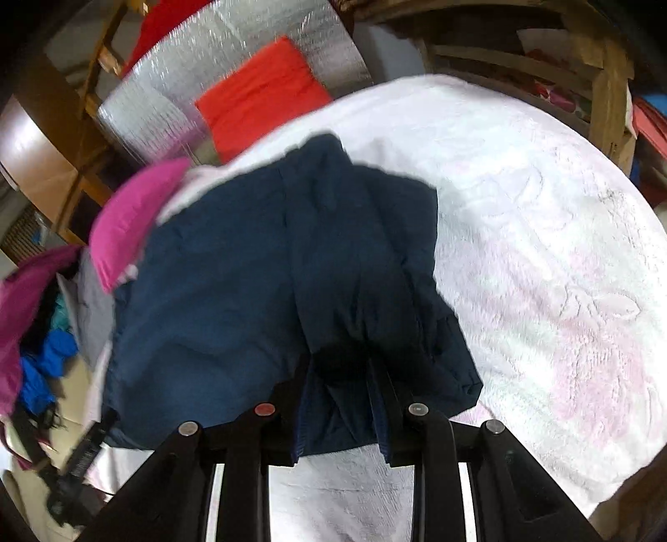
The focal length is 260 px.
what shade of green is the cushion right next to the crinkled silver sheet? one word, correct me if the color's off Red
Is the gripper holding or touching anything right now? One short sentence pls The gripper's jaws are on the dark navy fabric.
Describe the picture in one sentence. Black gripper jaws reach over a folded navy cloth on a white, faintly pink-patterned surface, with bright cushions, a shiny silver sheet and wooden furniture around it.
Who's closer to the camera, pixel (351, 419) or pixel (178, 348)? Pixel (351, 419)
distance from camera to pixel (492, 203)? 7.3 inches
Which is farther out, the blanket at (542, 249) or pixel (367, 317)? The blanket at (542, 249)
